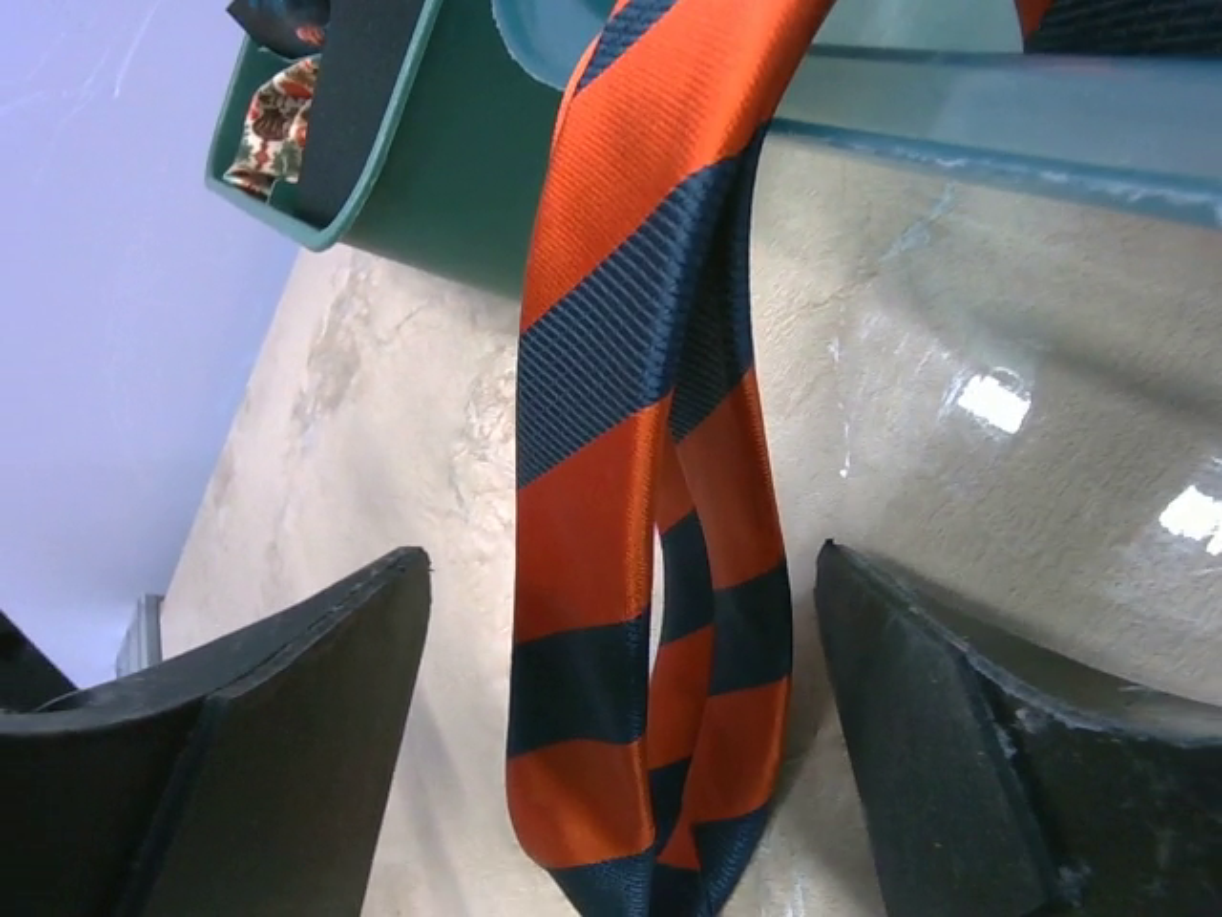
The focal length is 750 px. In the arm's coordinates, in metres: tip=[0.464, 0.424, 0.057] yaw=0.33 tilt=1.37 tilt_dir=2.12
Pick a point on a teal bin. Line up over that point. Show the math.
Teal bin: at (443, 201)
Spot straight below the gripper: (732, 588)
Gap right in the picture ~ -0.021 m
Gap up in the picture ~ 0.083 m
Picture right, in the arm's axes = (cos(yaw), sin(yaw)) = (cos(0.33), sin(0.33)) = (0.946, 0.324)
Picture up, in the arm's axes = (-sin(yaw), cos(yaw)) = (-0.324, 0.946)
Move = gap right * picture right + gap up * picture up = -0.021 * (0.946, 0.324) + 0.083 * (-0.324, 0.946) = (-0.047, 0.072) m
Target = tip + move = (0.464, 0.424) + (-0.047, 0.072) = (0.417, 0.496) m
Distance to move = sqrt((-0.047)**2 + 0.072**2) = 0.086 m
Lined up before moving (within 0.02 m)? 0.086 >= 0.02, so no
